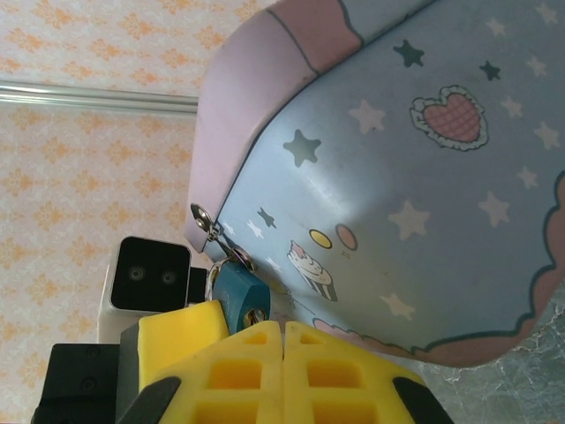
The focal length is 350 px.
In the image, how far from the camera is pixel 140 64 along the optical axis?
67.9 centimetres

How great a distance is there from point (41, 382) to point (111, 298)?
619mm

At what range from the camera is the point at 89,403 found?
0.480 ft

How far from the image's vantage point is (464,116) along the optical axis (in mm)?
68

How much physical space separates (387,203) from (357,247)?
1.2 centimetres

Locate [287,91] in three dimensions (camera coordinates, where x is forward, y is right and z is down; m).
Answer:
(0.070, 0.000, -0.024)

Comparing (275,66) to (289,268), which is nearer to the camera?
(275,66)

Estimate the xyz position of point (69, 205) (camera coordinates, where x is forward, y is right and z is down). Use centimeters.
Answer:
(69.9, -44.3, -0.8)

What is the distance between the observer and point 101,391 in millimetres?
150

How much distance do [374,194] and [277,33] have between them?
3.9cm

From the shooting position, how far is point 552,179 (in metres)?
0.068

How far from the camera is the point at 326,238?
0.253 feet

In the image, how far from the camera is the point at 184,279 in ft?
0.674

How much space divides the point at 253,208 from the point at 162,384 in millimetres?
47

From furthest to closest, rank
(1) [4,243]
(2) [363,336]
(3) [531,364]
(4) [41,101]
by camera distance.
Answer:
(4) [41,101], (1) [4,243], (3) [531,364], (2) [363,336]

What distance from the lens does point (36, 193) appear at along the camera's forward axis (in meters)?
0.687

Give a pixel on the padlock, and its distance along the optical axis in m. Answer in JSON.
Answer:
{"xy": [237, 296], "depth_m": 0.114}

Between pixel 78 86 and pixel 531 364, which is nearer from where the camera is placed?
pixel 531 364
